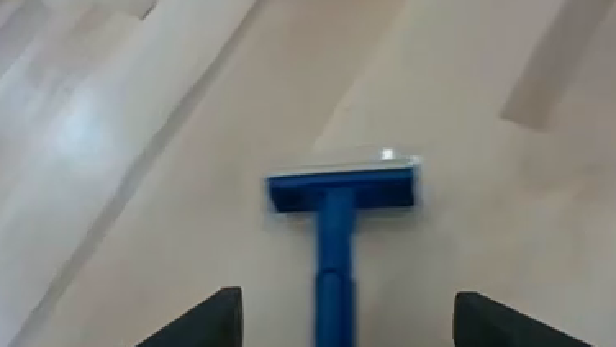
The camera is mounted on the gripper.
Prompt: How far is the blue razor at (335, 247) from me, looking through this camera?
[A] 3.6 cm
[B] 12.9 cm
[C] 1.9 cm
[D] 6.8 cm
Response: B

Prompt: Depth reading at pixel (122, 30)?
[A] 20.0 cm
[B] 42.2 cm
Response: A

Prompt: Where along the depth axis is pixel (544, 40), counting from the camera?
[A] 21.9 cm
[B] 15.3 cm
Response: B

Prompt: Compute the depth of pixel (254, 234) in camera coordinates.
[A] 14.9 cm
[B] 10.4 cm
Response: A

Prompt: Let me know the depth of pixel (241, 25).
[A] 12.8 cm
[B] 26.7 cm
[C] 18.5 cm
[D] 8.9 cm
Response: C

Prompt: How far back from the lens is pixel (104, 81)?
[A] 35.4 cm
[B] 19.1 cm
Response: B

Prompt: Can you measure the blue razor at (335, 247) to pixel (0, 277)?
[A] 11.2 cm
[B] 6.7 cm
Response: A

Prompt: Is the gap between the camera and pixel (0, 277) smaller than 30 cm?
[A] Yes
[B] No
Response: A

